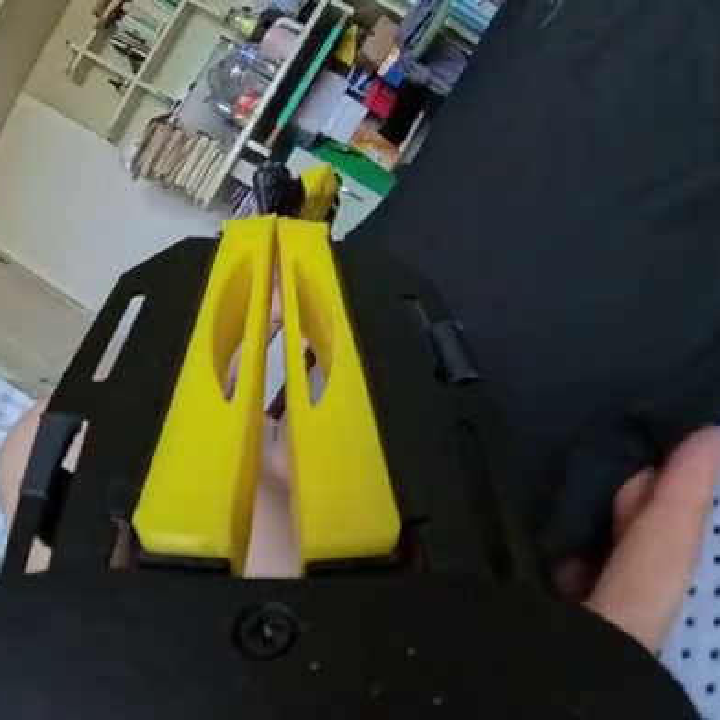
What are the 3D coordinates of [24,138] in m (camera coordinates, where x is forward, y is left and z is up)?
(2.832, 2.312, 1.447)

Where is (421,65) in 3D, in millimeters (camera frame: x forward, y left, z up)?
(2091, -318, 1312)

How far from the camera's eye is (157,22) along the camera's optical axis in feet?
8.819

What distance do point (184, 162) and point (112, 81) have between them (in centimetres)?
107.4

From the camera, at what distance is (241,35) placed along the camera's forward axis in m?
2.758

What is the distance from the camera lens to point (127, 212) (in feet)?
10.217

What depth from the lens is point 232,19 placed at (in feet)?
8.833

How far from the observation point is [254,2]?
2.794m

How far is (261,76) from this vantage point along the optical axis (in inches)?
98.36

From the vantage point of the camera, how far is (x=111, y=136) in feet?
9.633

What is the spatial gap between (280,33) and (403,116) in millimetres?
944

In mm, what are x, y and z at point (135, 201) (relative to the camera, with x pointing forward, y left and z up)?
(3095, 1495, 1024)

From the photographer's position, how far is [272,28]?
2.413 meters

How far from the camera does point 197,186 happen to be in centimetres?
263.3

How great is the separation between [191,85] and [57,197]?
123.0cm

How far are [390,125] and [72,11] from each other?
93.06 inches
